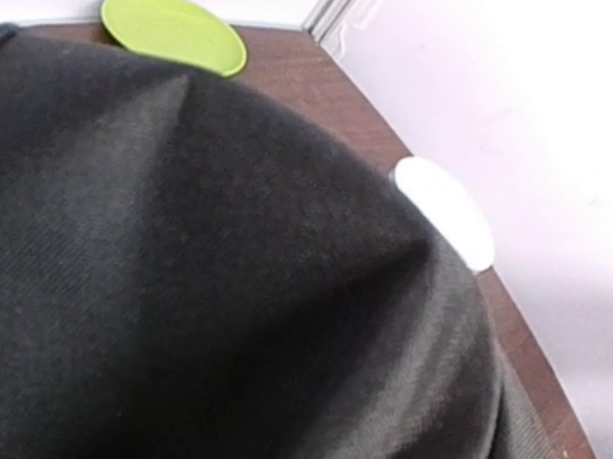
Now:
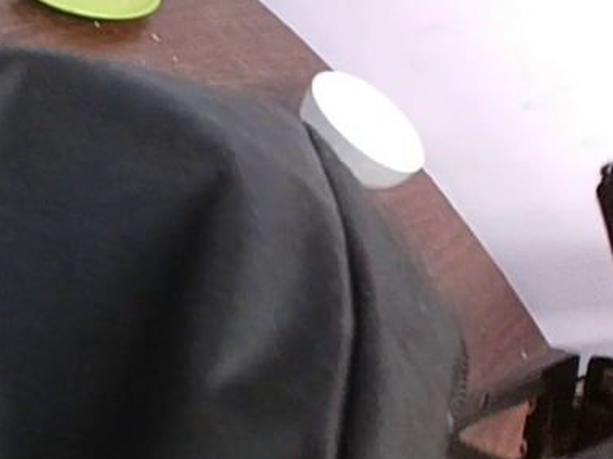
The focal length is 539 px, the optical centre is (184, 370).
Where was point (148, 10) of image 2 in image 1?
[234, 69]
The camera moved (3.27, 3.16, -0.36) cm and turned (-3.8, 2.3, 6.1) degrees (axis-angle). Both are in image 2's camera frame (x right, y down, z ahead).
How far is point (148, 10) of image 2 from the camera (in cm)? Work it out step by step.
Same point in image 1: (234, 69)
Lens distortion: too large to triangulate
Depth ≈ 44.6 cm
